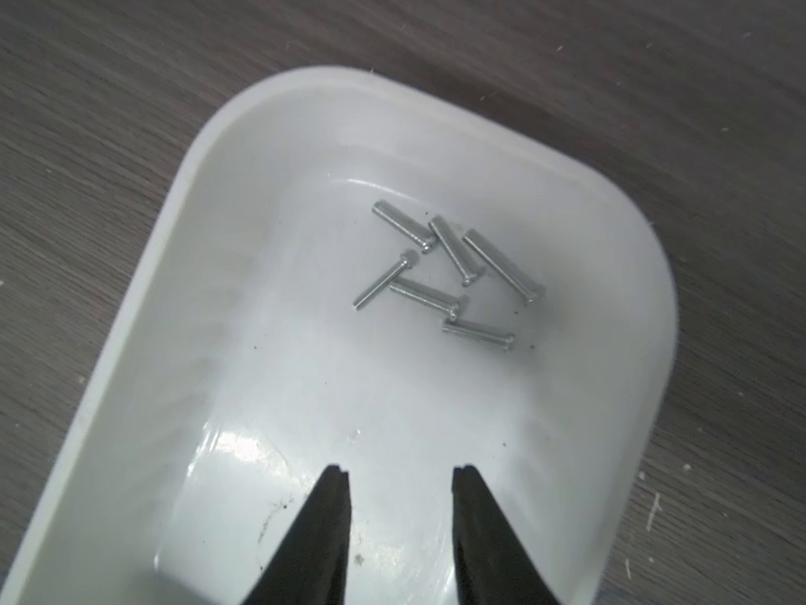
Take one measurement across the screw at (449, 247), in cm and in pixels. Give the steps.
Real span ≈ 3.5 cm
Opposite edges: (428, 222), (475, 279)
Apparent span = √((475 - 428)² + (279 - 222)²) = 74 px
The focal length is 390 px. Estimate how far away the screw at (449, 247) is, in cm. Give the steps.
Distance = focal length · real span / apparent span = 390 · 3.5 / 74 = 18.4 cm
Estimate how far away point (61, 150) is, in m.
0.19
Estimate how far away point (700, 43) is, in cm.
20.1
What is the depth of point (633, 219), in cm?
12.8
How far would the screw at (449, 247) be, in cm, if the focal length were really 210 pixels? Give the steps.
Distance = focal length · real span / apparent span = 210 · 3.5 / 74 = 9.9 cm
